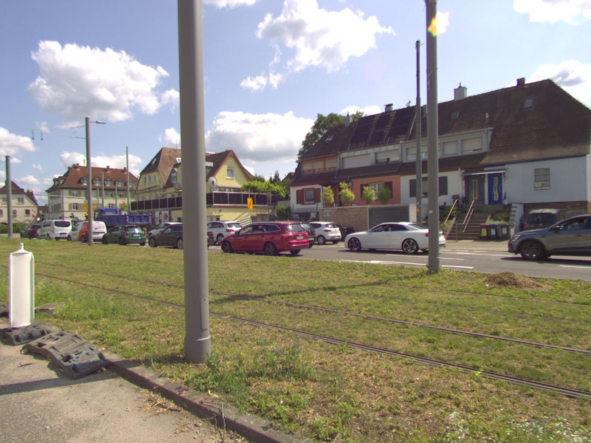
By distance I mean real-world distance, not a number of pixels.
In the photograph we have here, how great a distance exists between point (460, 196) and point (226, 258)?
774 inches

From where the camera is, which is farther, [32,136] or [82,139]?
[82,139]

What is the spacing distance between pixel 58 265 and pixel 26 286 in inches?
297

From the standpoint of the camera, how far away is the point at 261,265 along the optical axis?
44.7 ft

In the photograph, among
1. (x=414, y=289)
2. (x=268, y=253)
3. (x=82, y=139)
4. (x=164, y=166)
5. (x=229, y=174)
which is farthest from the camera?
(x=164, y=166)

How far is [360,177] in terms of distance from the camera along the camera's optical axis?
3344 centimetres

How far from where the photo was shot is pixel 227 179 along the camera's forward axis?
47576 millimetres

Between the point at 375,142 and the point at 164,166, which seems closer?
the point at 375,142

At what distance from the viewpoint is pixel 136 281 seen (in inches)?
427

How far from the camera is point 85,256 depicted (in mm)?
19653

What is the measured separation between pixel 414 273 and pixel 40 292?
951 cm

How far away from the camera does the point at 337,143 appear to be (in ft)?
127

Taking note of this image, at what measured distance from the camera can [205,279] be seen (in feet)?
35.6

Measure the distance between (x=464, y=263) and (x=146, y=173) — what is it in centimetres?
5230

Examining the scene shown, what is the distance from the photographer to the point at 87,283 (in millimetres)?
10622

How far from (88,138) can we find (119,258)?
38.3 feet

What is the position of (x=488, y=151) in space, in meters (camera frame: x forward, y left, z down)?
(28.20, -13.47, -4.79)

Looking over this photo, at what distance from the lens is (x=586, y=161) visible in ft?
79.8

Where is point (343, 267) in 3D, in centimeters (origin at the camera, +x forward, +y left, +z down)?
(1256, -153, 142)

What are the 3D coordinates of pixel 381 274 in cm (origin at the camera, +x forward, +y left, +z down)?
(1086, -237, 142)

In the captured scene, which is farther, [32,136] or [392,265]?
[32,136]

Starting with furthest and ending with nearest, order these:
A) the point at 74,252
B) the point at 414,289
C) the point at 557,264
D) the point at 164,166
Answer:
the point at 164,166 > the point at 74,252 > the point at 557,264 > the point at 414,289

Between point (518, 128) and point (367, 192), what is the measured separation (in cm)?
1096
